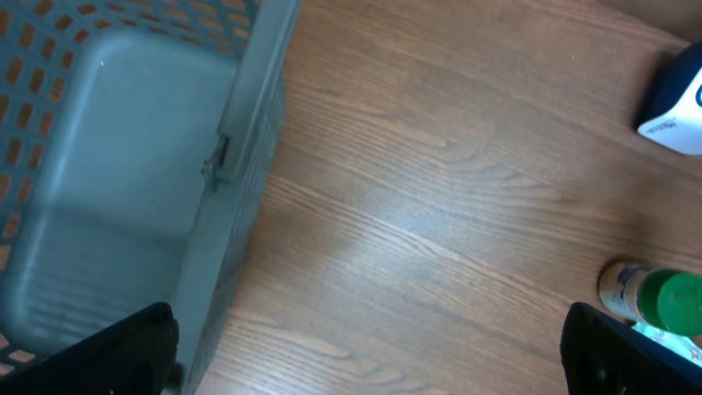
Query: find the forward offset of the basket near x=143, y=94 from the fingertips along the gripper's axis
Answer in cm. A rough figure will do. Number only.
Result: 35
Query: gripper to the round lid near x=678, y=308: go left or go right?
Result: right
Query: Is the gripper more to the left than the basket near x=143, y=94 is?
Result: nope
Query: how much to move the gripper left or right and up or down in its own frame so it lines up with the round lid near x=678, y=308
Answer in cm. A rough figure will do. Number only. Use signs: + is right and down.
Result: (33, 19)
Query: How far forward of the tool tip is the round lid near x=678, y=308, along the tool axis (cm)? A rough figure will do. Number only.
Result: 21
